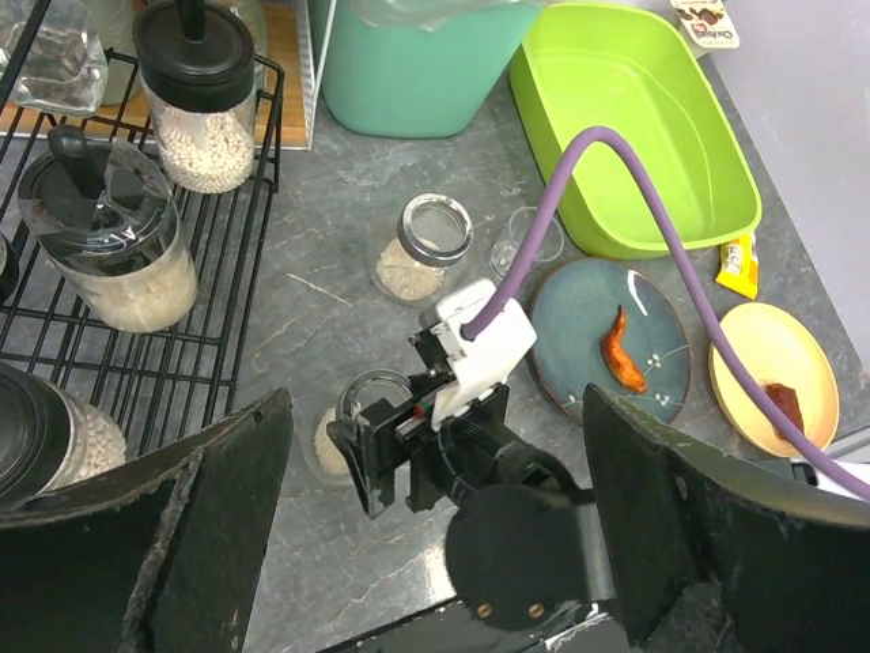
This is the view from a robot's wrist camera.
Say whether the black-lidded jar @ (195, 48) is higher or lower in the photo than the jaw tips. higher
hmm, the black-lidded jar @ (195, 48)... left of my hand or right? left
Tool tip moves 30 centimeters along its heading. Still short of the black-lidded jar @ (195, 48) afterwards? no
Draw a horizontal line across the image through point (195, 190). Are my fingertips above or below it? below
